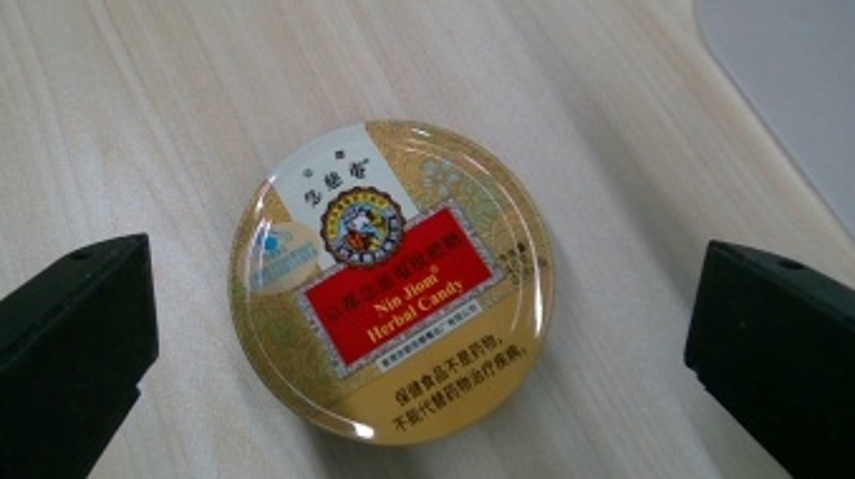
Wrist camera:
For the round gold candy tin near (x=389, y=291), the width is 2.7 in.
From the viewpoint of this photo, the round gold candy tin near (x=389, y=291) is 4.6 in away.
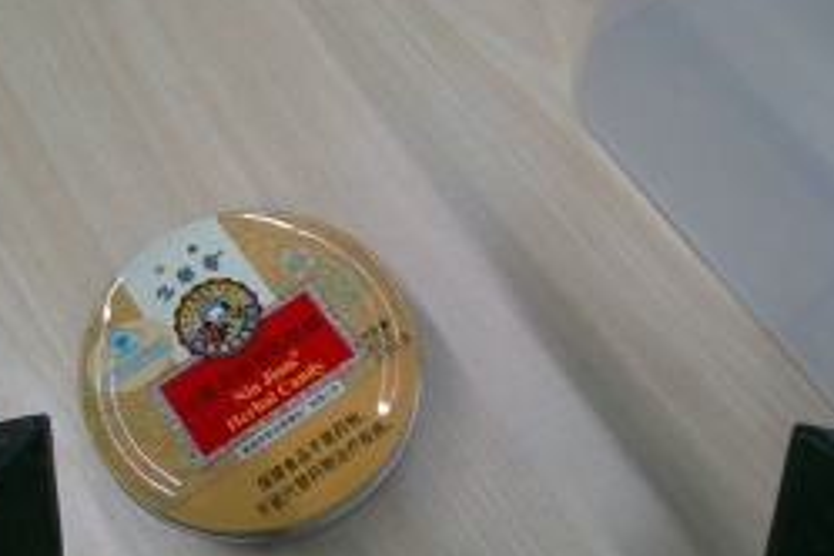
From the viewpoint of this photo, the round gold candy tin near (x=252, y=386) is 5.8 in away.
